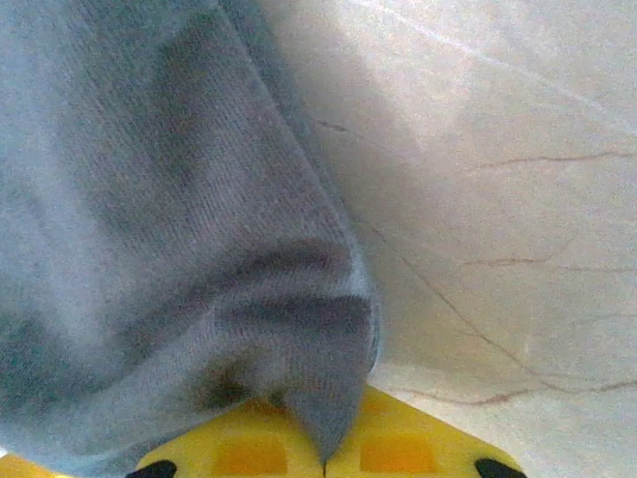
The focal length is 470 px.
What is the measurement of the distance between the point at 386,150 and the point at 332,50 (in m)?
0.02

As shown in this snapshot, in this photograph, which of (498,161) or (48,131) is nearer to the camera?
(498,161)

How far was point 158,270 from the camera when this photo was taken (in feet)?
0.30

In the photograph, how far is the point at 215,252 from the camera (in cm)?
8.7

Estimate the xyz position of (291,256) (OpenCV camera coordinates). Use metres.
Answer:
(-0.005, 0.003, 0.084)

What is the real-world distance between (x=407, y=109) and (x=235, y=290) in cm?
4.4

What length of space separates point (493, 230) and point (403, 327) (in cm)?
2.9

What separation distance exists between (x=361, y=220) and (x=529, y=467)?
0.06 m

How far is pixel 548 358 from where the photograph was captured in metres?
0.08

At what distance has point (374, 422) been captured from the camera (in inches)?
2.89

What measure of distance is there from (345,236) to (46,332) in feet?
0.27

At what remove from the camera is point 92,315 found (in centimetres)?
10.4

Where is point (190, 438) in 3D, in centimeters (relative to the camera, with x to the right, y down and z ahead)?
(-1.9, 2.9, 6.9)

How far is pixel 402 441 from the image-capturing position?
70 mm

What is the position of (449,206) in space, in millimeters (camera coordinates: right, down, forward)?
(21, -5, 75)

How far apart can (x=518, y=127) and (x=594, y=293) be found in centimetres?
2.8

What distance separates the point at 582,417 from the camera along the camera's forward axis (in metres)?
0.08

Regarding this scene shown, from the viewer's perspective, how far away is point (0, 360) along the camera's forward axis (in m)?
0.12

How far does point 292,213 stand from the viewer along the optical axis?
0.08 metres
